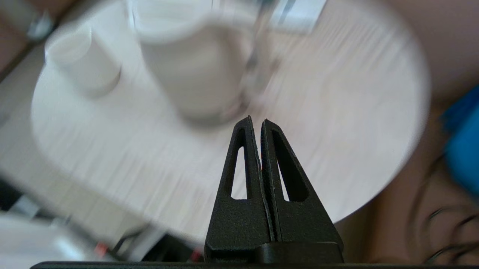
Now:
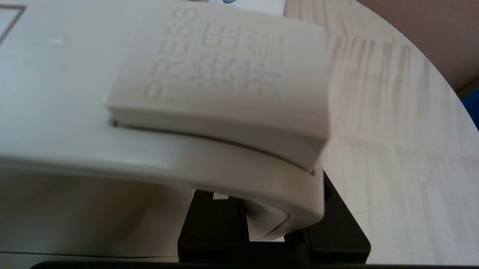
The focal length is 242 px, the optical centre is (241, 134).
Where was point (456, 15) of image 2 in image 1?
out of view
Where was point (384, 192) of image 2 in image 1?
[365, 109]
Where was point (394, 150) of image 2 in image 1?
[378, 89]
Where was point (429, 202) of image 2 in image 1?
[391, 116]
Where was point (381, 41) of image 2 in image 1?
[390, 30]
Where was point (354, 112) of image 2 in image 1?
[359, 68]
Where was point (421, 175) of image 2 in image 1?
[391, 103]
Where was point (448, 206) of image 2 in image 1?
[402, 119]
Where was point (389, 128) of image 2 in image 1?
[378, 78]
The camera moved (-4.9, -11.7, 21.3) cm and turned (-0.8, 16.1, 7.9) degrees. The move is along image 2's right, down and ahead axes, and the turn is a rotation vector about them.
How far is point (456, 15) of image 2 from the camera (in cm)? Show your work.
Match in image 1: out of view, so can't triangulate
Estimated depth ≈ 38.3 cm
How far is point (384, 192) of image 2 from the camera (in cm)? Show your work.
Match in image 1: (365, 109)
Lens distortion: small
With the camera's turn undone = (365, 109) rotated by (0.8, -16.1, -7.9) degrees = (284, 97)
Parallax in x = 284 - 384 = -100 px
Pixels from centre = 284 - 241 = 43 px
Depth = (focal length × move right - pixels from centre × move ahead) / parallax = (242 × (-4.9) - 43 × 21.3) / (-100) = (-1185.8 - 915.9) / (-100) = -2101.7 / (-100) = 21.0 cm
